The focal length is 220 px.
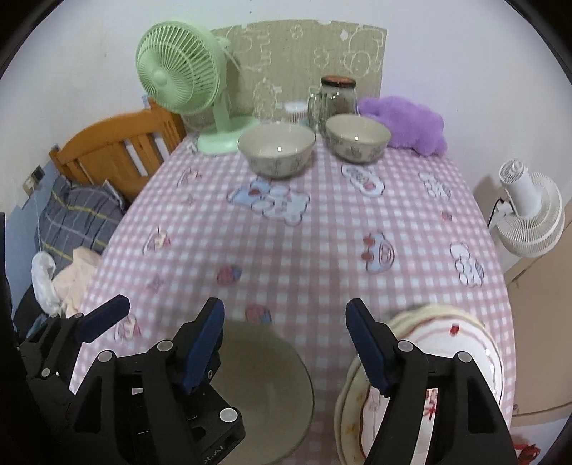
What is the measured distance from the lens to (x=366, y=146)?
32.2 centimetres

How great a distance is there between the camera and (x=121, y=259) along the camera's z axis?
30.0 centimetres

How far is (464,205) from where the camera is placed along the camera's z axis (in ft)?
1.049

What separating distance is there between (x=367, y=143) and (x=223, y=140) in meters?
0.308

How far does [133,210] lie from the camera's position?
36.4cm

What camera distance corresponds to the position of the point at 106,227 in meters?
0.680

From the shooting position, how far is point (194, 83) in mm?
272

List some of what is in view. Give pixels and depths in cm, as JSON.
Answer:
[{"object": "stacked white plates", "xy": [447, 343], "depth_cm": 16.4}, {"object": "pink checked tablecloth", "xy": [322, 229], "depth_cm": 30.7}]

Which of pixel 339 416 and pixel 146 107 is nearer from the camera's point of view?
pixel 339 416

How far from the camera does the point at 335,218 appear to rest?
315mm

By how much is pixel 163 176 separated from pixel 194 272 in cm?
27.5

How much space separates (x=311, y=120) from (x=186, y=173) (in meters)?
0.297

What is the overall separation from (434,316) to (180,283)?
306mm

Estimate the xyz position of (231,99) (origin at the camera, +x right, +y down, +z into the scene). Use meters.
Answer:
(-0.142, -0.395, 0.489)

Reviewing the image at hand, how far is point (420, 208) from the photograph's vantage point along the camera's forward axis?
0.319 m

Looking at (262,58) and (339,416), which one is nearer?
(339,416)

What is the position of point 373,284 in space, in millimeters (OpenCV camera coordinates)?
(110, 48, 254)

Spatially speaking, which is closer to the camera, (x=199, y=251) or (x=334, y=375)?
(x=334, y=375)
